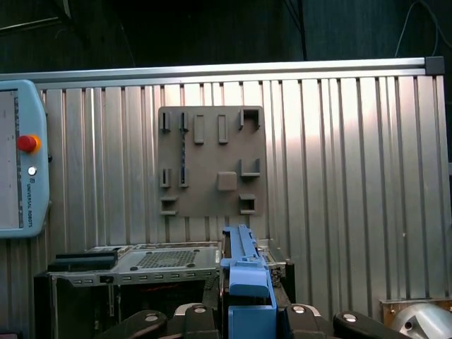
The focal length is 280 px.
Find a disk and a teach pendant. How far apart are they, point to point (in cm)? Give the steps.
Disk: pixel (244, 271), depth ≈ 12.9 cm
Teach pendant: pixel (22, 162), depth ≈ 51.0 cm
Offset across the image ≈ 39.1 cm
Depth offset = 51.0 - 12.9 = 38.1 cm
Distance = sqrt(offset across the image^2 + depth offset^2) = sqrt(39.1^2 + 38.1^2) = 54.6 cm
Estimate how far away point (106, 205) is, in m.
0.55
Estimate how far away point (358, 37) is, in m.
1.37
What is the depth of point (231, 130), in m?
0.55
